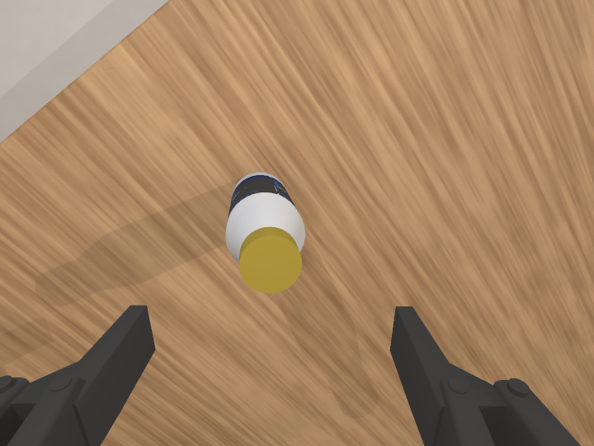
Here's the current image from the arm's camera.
> How far does the camera sit from the bottle at column 267, row 237?
It's 15.1 cm away.
> How far does the camera sit from point column 61, row 247?
It's 27.0 cm away.
> How far does the camera sit from point column 184, row 82?
It's 24.6 cm away.
> How far does the camera sit from point column 522, row 317?
It's 36.6 cm away.
> How far does the camera sit from point column 242, row 209?
It's 18.4 cm away.
> How far does the camera sit from point column 359, row 347?
It's 34.5 cm away.
> Please identify which of point column 493, row 377 and point column 44, row 314 is nearest the camera.
That's point column 44, row 314.
> Determine the distance from point column 242, row 209 to the bottle at column 267, row 237.
Approximately 3.9 cm.
